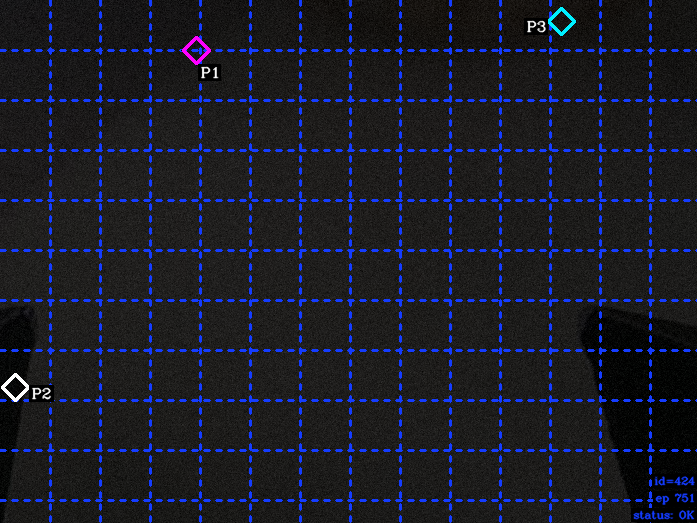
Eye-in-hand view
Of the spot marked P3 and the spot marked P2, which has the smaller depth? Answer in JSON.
{"answer": "spot marked P2"}

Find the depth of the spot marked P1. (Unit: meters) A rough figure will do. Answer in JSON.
{"answer_m": 0.37}

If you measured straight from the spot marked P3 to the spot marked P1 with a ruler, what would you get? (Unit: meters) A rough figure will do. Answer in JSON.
{"answer_m": 0.16}

